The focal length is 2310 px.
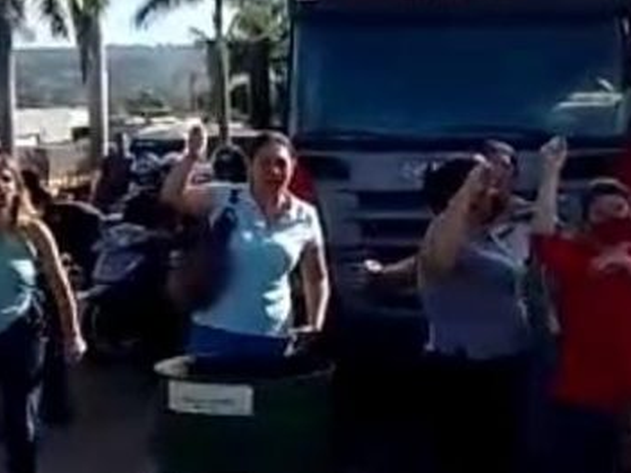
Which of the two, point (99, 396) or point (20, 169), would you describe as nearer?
point (20, 169)

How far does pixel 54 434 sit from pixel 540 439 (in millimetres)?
5527

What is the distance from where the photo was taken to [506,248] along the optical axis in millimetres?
9082

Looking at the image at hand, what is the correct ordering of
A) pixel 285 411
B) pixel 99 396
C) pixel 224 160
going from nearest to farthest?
1. pixel 285 411
2. pixel 224 160
3. pixel 99 396

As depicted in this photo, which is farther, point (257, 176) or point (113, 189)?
point (113, 189)

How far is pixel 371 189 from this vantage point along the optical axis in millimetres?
13119

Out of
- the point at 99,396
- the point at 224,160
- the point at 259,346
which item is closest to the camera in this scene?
the point at 259,346

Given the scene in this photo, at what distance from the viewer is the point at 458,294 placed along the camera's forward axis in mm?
8866

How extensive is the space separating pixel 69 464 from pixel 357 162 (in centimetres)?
236

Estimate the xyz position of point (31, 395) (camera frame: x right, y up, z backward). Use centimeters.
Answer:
(-126, -70, -1030)

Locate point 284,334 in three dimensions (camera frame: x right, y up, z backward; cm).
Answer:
(-13, -40, -950)

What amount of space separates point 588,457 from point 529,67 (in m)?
5.37

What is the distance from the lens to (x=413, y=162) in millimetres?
13101

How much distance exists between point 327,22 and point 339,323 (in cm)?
197

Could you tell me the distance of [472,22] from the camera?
13.7 meters

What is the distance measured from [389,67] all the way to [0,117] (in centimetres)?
3438

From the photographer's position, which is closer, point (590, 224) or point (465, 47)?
point (590, 224)

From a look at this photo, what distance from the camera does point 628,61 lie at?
13599 millimetres

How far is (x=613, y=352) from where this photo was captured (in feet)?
27.5

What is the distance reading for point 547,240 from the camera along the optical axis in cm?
854

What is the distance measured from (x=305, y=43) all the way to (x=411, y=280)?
4.26 m

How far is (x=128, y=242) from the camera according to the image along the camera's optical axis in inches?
696

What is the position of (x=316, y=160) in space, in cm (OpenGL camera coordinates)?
(1, 44, -1335)
